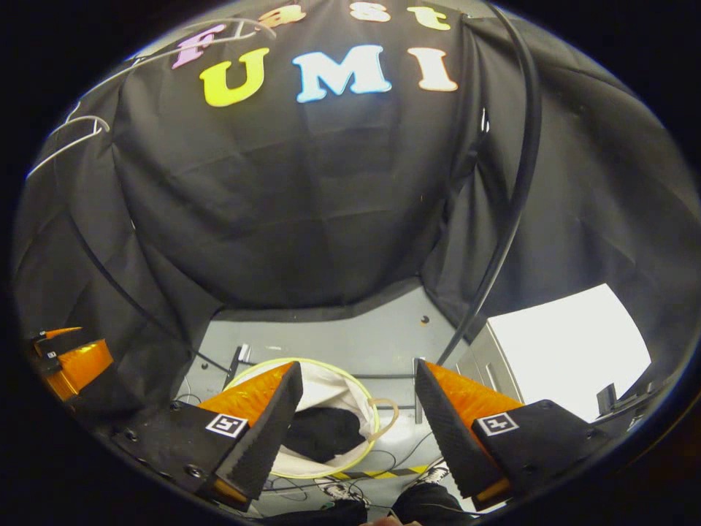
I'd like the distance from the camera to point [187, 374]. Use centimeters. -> Approximately 75.3 centimeters.
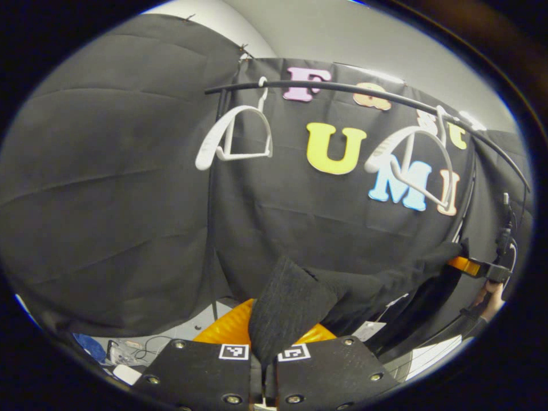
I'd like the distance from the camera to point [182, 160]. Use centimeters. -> Approximately 77.6 centimeters.
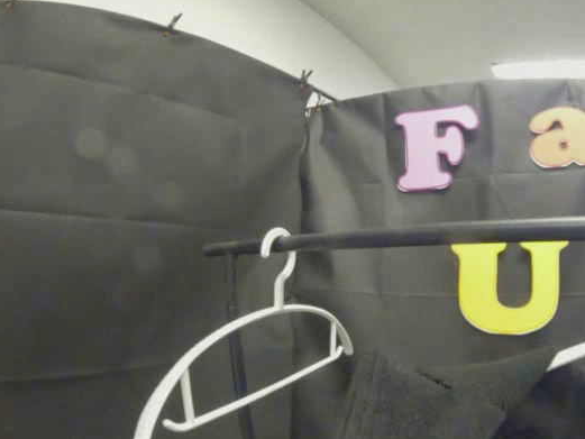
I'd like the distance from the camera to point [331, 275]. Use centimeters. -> Approximately 112.0 centimeters.
